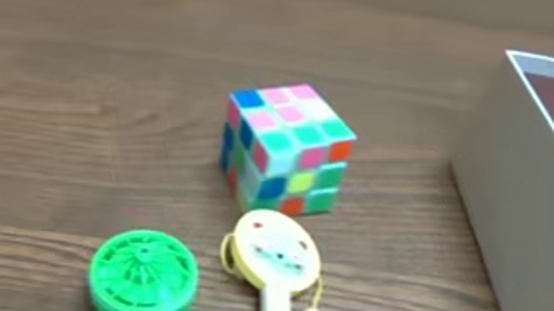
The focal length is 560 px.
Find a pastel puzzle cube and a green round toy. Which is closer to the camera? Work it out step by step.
Pastel puzzle cube: at (289, 140), depth ~ 30.3 cm
Green round toy: at (144, 274), depth ~ 26.4 cm
Comparison: 26.4 < 30.3
Answer: green round toy
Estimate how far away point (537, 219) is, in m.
0.284
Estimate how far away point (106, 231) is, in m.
0.311
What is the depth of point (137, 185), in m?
0.341
